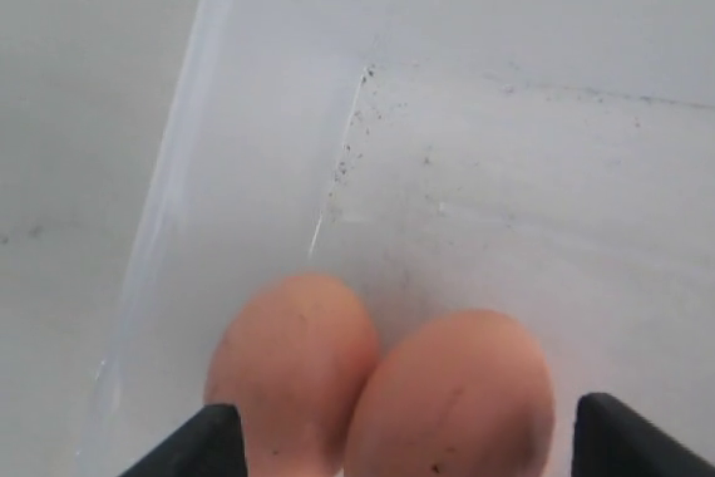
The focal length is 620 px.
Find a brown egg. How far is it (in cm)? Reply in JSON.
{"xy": [294, 362], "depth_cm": 13.9}
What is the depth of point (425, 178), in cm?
17.2
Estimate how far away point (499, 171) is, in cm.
16.4
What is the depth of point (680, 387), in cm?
14.3
